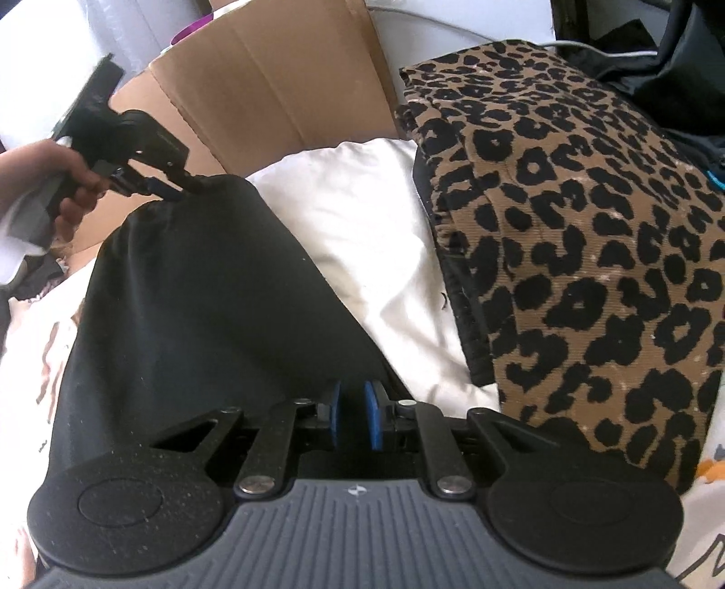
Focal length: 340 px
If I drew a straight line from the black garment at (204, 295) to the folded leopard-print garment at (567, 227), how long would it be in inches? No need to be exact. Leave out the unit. 8
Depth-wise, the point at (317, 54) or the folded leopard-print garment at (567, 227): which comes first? folded leopard-print garment at (567, 227)
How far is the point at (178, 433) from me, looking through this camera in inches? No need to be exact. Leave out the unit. 3
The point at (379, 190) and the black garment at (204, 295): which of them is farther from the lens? point at (379, 190)
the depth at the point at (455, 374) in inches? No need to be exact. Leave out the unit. 6
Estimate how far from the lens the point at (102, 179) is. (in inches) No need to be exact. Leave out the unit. 9
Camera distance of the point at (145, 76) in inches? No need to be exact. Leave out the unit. 11
